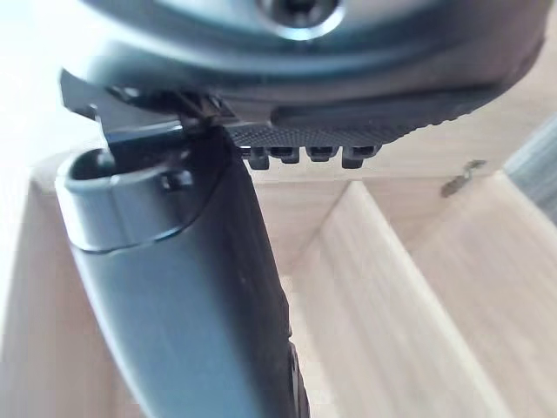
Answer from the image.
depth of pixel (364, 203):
37.9 cm
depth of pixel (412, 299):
31.9 cm
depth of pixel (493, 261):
50.6 cm
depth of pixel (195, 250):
5.2 cm
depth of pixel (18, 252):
20.7 cm
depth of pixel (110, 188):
4.7 cm
